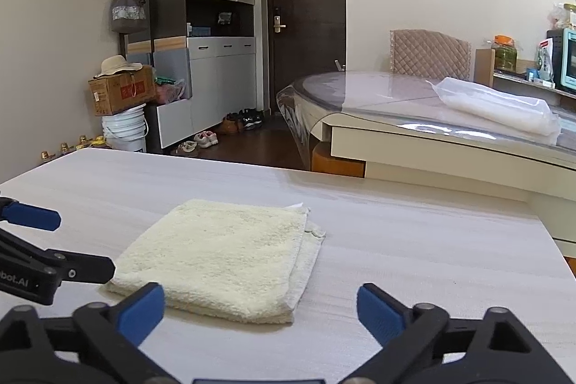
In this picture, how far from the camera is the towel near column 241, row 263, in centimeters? Approximately 25.6cm.
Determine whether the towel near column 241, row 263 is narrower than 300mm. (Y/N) Y
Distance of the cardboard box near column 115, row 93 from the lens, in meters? I'd estimate 1.891m.
